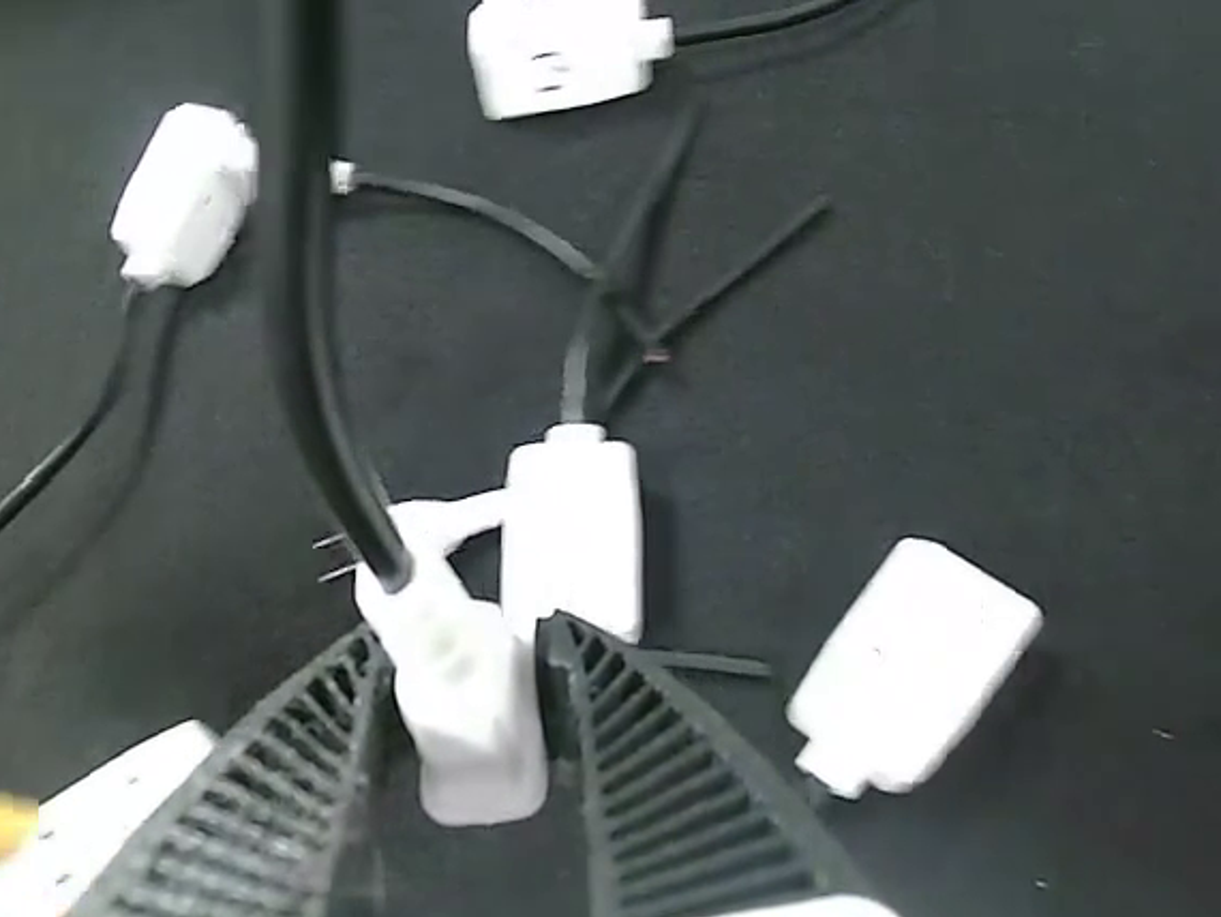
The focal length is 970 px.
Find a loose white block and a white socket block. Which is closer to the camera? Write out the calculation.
Loose white block: pixel (915, 663), depth ≈ 20.5 cm
White socket block: pixel (573, 538), depth ≈ 22.9 cm
Depths: 20.5 < 22.9
Closer to the camera: loose white block
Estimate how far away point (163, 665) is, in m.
0.26
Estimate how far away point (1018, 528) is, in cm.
22.7
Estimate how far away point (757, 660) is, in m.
0.23
